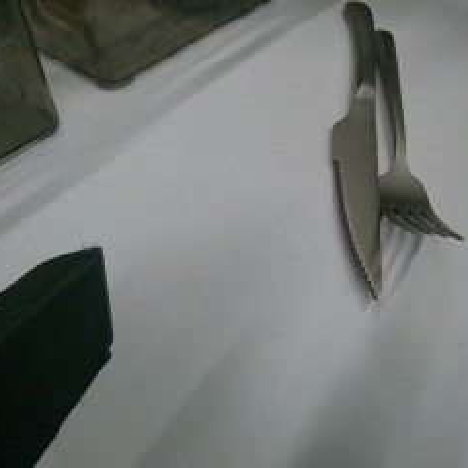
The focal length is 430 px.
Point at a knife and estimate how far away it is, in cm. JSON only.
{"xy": [355, 129], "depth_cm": 20.8}
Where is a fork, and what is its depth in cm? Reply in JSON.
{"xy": [404, 195], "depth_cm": 18.4}
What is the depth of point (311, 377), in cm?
13.7
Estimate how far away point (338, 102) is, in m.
0.226
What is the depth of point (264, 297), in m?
0.152
